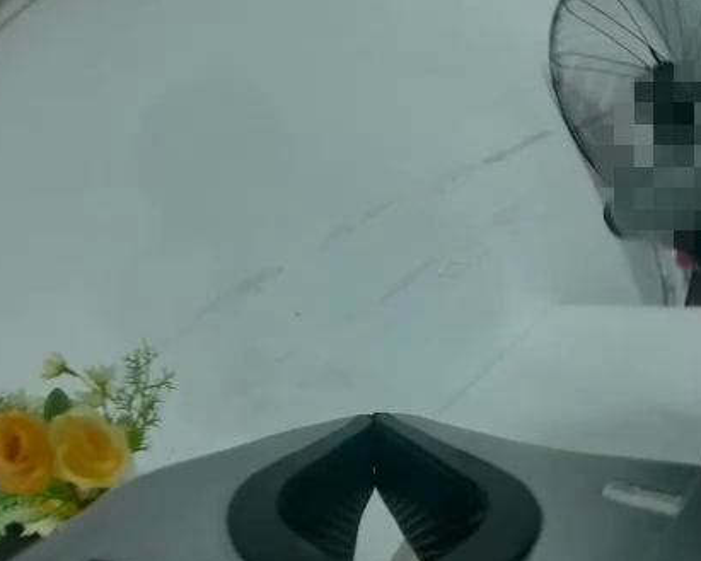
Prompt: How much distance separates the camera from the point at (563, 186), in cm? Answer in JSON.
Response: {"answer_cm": 47.3}

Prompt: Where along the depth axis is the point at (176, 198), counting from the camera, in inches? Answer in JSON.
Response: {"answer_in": 12.0}

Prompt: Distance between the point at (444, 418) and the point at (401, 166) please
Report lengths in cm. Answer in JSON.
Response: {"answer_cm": 41.0}

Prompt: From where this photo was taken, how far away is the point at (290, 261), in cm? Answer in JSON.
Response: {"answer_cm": 33.5}

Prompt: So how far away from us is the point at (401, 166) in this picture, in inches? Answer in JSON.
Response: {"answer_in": 14.9}

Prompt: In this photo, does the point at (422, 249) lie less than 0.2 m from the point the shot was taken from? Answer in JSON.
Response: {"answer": false}

